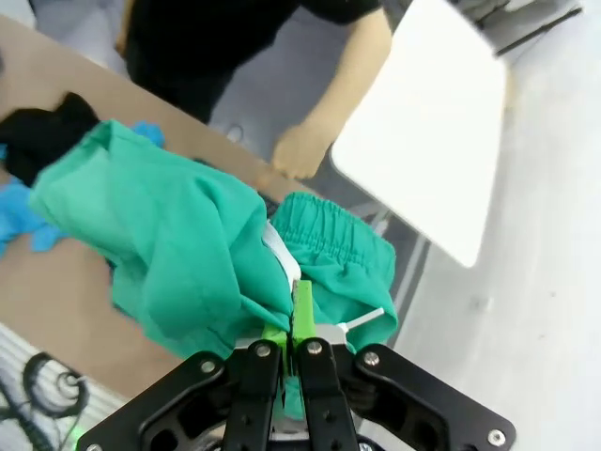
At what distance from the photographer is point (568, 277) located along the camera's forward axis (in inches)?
42.32

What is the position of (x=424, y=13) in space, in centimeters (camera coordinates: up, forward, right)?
(94.3, 120.7, 52.3)

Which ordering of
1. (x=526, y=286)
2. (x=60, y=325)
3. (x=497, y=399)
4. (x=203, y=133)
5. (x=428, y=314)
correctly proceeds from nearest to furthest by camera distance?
1. (x=60, y=325)
2. (x=203, y=133)
3. (x=497, y=399)
4. (x=526, y=286)
5. (x=428, y=314)

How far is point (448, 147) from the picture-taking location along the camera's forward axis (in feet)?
3.375

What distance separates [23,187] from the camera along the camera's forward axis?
50.8cm

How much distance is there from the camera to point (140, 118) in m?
0.679

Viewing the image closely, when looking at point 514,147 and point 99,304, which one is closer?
point 99,304

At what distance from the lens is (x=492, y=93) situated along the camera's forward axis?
1271 millimetres

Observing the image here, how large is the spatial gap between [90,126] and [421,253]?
5.382 ft

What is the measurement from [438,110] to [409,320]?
108.1cm

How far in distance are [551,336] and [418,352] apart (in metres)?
0.662

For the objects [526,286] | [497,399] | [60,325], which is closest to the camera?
[60,325]

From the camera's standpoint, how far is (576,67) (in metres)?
1.483

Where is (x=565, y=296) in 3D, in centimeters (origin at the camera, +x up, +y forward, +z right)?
(-25.6, 104.6, 102.7)

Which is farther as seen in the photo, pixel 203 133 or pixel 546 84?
pixel 546 84

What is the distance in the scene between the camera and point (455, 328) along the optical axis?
1425mm

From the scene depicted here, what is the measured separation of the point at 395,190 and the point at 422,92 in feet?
1.374

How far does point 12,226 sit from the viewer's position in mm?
501

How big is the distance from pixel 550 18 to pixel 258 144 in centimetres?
234.0

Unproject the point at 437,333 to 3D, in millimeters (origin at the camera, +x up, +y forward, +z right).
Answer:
(-483, 1490, 629)

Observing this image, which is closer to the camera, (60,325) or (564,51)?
(60,325)

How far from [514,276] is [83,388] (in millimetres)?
1628

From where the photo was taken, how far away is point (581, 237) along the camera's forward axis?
3.611ft
